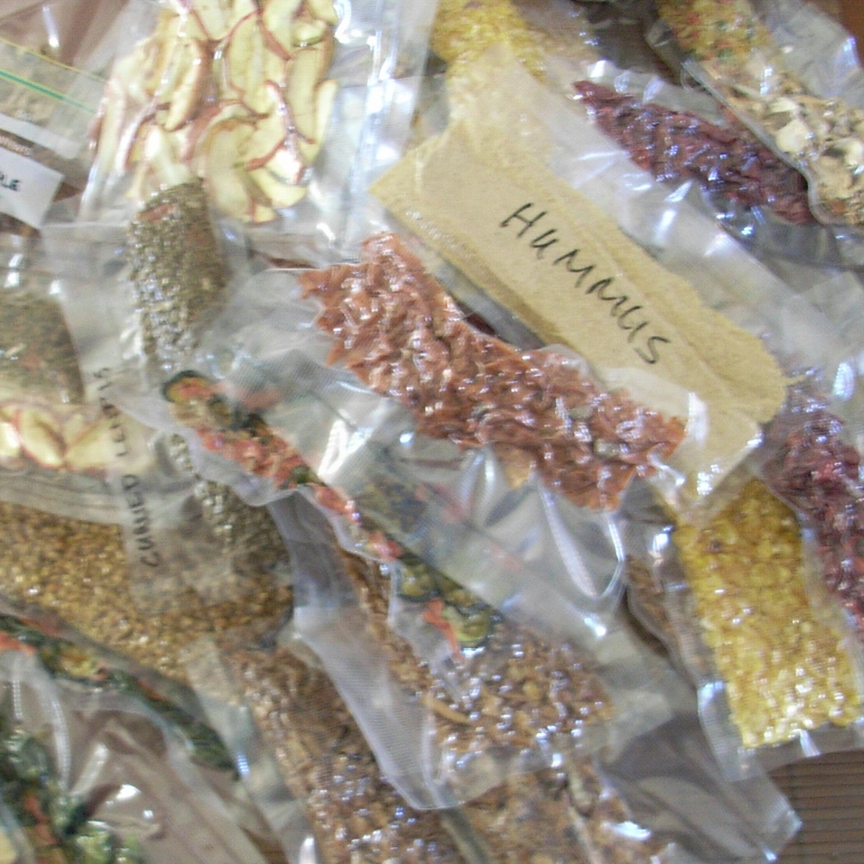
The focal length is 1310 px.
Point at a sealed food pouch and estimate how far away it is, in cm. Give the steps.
Position in the image: (411, 449)
Endpoints: (200, 349), (614, 507)
Apparent span = sqrt((614 - 200)^2 + (507 - 349)^2) = 443 px
Physical span ≈ 23.3 cm
Depth = focal length * physical span / apparent span = 1310 * 23.3 / 443 = 68.9 cm
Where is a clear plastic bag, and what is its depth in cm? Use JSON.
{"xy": [53, 573], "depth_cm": 76.5}
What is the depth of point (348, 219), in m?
0.771
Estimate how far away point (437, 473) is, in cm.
69.3
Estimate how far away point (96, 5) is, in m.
0.925
